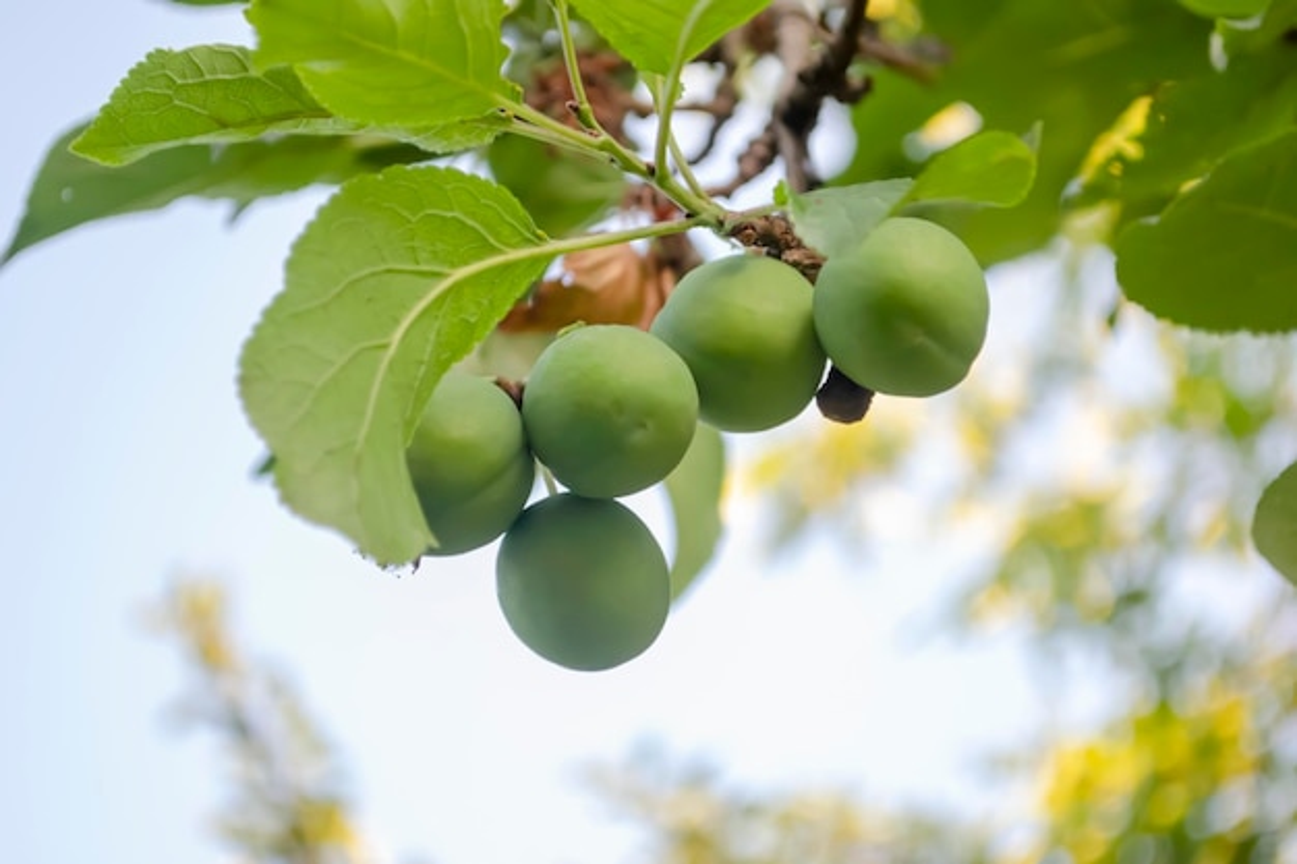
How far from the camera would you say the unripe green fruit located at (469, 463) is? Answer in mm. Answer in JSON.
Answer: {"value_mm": 352}
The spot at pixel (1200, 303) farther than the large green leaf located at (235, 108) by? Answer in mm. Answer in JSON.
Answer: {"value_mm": 72}
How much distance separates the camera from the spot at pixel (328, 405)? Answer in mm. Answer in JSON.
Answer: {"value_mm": 332}
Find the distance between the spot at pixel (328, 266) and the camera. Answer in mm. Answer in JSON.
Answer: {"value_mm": 340}
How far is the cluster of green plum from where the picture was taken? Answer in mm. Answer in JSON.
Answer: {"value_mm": 355}
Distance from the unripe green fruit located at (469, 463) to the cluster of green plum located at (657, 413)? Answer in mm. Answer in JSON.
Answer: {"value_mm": 32}
